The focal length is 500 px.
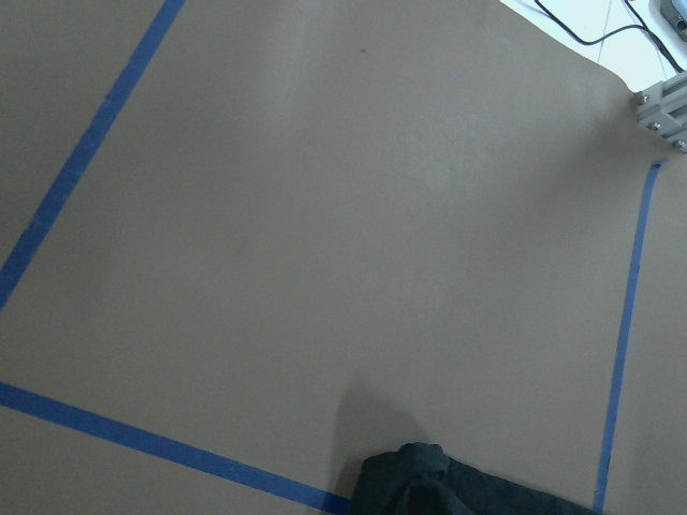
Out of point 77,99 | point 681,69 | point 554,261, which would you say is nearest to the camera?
point 77,99

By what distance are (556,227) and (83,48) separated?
0.346 m

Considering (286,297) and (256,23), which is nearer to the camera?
(286,297)

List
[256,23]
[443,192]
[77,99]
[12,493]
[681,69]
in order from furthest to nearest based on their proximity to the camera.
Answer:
1. [681,69]
2. [443,192]
3. [256,23]
4. [77,99]
5. [12,493]

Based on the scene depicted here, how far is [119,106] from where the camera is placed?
286 mm

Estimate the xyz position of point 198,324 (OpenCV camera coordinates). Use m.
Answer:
(-0.082, 0.036, 0.279)

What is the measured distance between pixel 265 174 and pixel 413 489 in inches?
8.22

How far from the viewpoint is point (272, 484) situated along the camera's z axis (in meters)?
0.277

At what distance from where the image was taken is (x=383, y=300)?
0.324m

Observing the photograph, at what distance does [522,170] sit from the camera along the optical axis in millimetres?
389

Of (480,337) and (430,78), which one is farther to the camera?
(430,78)

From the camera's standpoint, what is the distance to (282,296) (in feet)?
0.985

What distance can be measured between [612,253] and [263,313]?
0.957 ft

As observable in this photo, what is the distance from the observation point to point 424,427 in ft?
1.044

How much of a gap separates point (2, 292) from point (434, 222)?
10.17 inches

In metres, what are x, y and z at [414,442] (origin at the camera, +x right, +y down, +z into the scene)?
(0.045, 0.115, 0.314)

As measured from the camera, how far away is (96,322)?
0.856ft

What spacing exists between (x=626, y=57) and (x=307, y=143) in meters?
0.524

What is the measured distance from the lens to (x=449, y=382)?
1.084 ft

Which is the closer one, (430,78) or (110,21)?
(110,21)

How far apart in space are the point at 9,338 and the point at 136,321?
5.9 cm

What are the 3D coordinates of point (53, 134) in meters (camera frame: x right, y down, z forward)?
(-0.158, -0.068, 0.270)

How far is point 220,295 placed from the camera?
0.287 metres
